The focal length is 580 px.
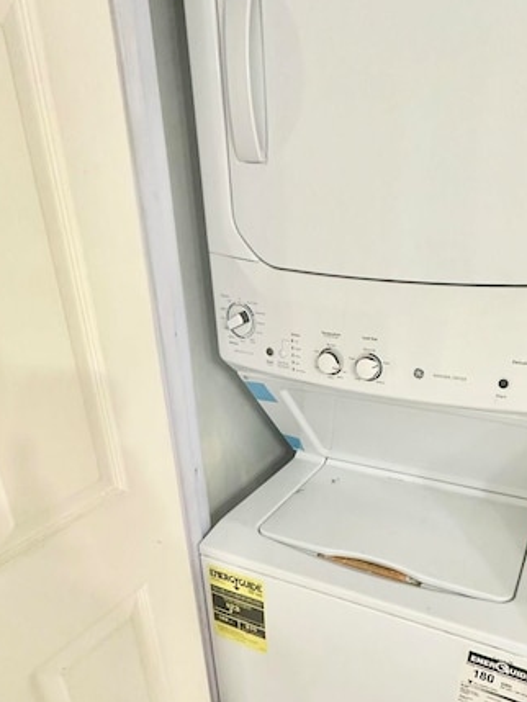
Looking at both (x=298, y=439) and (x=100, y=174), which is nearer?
(x=100, y=174)

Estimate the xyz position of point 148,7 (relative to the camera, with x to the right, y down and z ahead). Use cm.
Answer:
(-15, -46, 95)

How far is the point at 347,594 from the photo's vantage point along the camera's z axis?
0.90m

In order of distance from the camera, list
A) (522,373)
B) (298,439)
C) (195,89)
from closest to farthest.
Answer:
(522,373), (195,89), (298,439)

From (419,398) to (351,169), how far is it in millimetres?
353

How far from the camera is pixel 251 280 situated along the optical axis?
1.03 metres

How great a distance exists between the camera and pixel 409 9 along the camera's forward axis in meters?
0.80

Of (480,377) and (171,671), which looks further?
(171,671)

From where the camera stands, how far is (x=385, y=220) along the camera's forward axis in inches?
34.4

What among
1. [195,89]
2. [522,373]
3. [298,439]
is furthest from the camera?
[298,439]

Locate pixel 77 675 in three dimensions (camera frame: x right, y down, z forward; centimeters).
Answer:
(-29, 50, 86)

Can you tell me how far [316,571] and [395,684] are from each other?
0.79ft

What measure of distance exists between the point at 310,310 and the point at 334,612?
51 cm

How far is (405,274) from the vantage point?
877mm

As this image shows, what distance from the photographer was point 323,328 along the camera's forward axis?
0.96m

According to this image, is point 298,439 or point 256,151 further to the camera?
point 298,439

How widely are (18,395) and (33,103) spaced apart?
0.34 m

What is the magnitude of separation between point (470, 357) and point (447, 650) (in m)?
0.46

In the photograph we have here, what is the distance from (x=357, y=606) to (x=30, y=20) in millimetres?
892

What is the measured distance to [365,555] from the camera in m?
0.95

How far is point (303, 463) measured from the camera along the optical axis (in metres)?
1.31

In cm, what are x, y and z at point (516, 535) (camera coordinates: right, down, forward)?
(47, 34, 99)

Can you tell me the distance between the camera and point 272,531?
107cm
